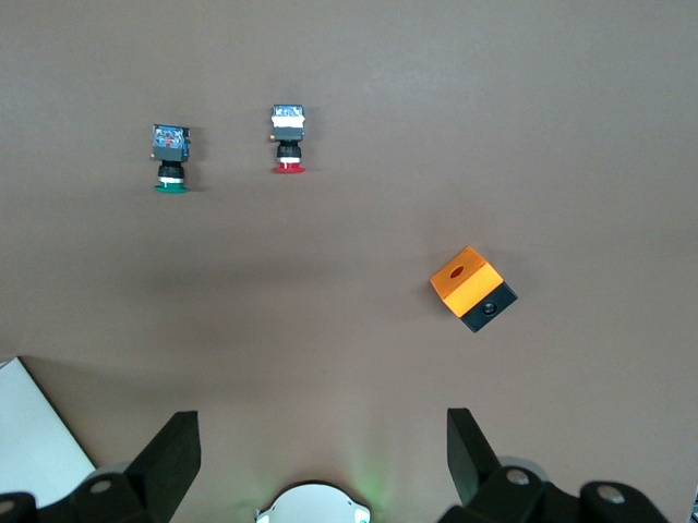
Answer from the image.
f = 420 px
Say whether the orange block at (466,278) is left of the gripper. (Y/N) N.
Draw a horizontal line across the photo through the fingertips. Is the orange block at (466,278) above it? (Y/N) Y.
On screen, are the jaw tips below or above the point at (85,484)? Above.
